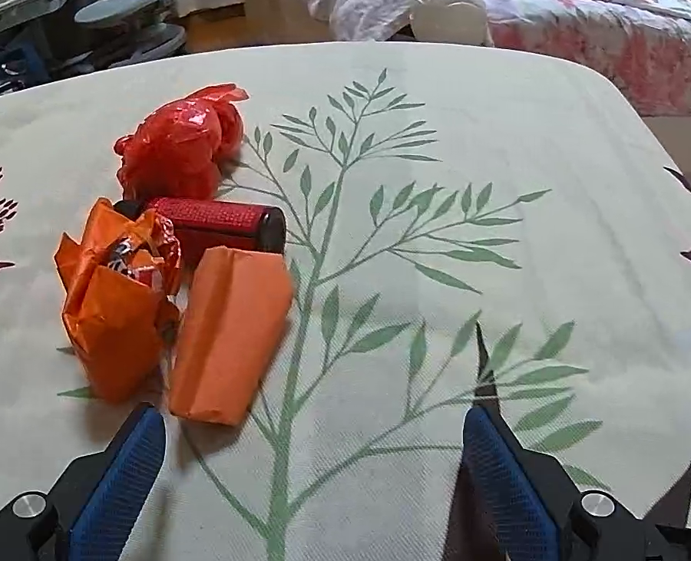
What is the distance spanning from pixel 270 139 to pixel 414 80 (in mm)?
108

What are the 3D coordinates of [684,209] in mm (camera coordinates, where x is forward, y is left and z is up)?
(201, -179, 38)

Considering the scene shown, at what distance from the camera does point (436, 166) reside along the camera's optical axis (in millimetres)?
216

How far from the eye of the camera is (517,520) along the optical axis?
0.264ft

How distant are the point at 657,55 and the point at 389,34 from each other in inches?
19.46

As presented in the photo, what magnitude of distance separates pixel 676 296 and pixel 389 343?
124 millimetres

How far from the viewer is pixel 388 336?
0.15 meters

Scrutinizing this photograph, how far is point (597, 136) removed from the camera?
0.24m

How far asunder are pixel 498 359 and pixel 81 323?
126 millimetres

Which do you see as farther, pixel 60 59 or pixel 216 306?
pixel 60 59

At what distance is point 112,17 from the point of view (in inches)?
66.90

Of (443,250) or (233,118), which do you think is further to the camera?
(233,118)

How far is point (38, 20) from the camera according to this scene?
6.340ft

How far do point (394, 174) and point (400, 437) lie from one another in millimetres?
124

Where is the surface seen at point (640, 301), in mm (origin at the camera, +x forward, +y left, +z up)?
(159, -116, -8)

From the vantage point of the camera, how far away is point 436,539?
0.11 meters

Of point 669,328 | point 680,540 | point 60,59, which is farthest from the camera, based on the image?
point 60,59

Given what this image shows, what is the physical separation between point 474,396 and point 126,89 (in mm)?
319

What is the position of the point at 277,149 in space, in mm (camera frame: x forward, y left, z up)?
(229, 33, 65)

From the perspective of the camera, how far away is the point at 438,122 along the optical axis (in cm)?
24.3

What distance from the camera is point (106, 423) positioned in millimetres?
131

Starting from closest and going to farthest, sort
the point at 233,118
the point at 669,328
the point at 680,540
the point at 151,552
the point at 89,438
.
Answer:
the point at 680,540
the point at 151,552
the point at 89,438
the point at 669,328
the point at 233,118

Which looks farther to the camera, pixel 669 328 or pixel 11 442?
pixel 669 328
